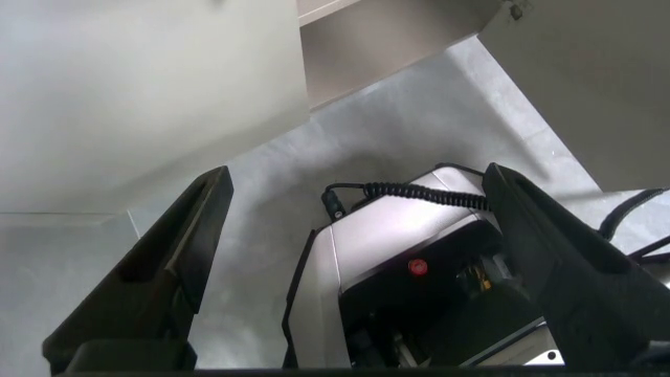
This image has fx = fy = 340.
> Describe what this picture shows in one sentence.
Two black gripper fingers reach into view above a grey floor, with pale open panels at the top and a white and black machine base with a coiled black cable below.
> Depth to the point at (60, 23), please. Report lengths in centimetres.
18 cm.
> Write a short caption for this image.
Robot gripper above a grey floor
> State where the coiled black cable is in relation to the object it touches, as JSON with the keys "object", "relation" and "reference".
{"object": "coiled black cable", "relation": "on", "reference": "white and black machine base"}
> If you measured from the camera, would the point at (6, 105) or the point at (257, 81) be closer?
The point at (6, 105).
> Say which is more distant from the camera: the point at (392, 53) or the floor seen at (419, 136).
The floor seen at (419, 136).
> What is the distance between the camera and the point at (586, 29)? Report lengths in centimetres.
43 cm.
